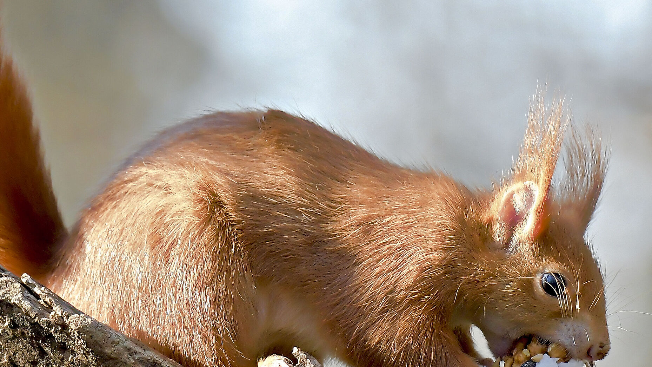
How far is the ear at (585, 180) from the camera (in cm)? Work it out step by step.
Edge pixels: (591, 126), (578, 233)
True size ≈ 3.5 cm
Apparent size = sqrt((591 - 578)^2 + (233 - 126)^2) = 108 px
Focal length ≈ 9080 px
Depth = focal length * true size / apparent size = 9080 * 3.5 / 108 = 294.3 cm
